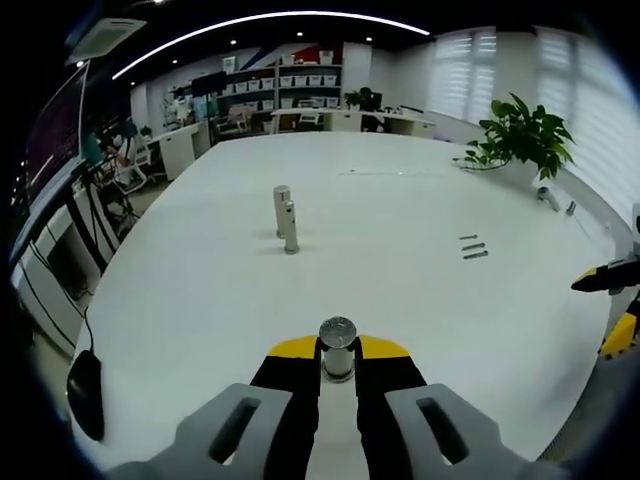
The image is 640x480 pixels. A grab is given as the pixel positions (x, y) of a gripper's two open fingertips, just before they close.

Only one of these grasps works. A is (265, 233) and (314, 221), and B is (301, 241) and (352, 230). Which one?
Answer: A

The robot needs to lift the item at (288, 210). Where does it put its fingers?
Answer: [[282, 238], [297, 217]]

